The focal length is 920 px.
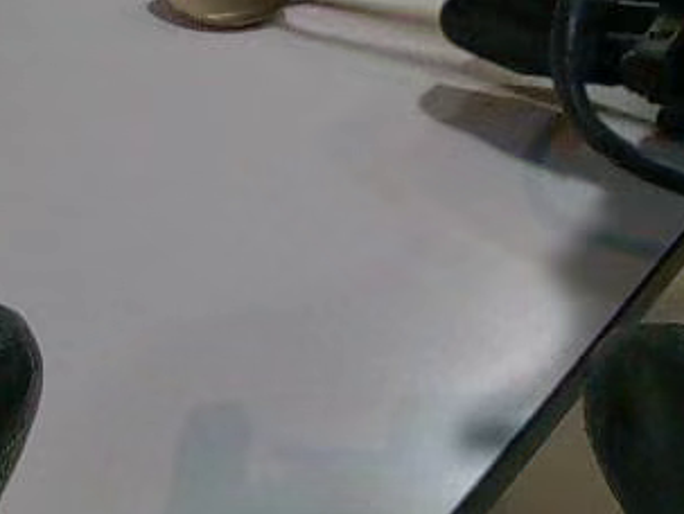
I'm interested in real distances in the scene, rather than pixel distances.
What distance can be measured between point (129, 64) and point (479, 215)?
0.155m

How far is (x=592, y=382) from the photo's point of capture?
107mm

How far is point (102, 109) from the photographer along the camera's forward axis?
1.041ft

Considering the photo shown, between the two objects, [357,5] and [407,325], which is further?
[357,5]

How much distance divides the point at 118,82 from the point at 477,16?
5.13 inches

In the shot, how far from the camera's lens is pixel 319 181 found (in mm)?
276

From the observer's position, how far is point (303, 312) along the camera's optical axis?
0.234 meters

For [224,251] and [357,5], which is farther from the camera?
[357,5]

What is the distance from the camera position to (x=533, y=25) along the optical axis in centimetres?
27.9

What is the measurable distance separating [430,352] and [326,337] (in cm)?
2.5

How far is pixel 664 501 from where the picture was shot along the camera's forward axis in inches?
3.62

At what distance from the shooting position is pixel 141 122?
0.309 m

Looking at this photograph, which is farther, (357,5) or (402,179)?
(357,5)

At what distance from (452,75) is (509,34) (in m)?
0.034

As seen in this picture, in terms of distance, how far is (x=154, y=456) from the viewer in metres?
0.201

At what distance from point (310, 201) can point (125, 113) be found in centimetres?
8.6

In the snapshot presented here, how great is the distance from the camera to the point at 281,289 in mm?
241

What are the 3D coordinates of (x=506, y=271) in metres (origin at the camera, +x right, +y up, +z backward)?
(0.042, -0.004, -0.242)

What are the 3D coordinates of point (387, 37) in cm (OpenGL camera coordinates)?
(1.6, 8.1, -34.1)

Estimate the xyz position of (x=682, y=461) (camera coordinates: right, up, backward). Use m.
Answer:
(0.031, -0.019, -0.089)

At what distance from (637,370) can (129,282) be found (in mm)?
172
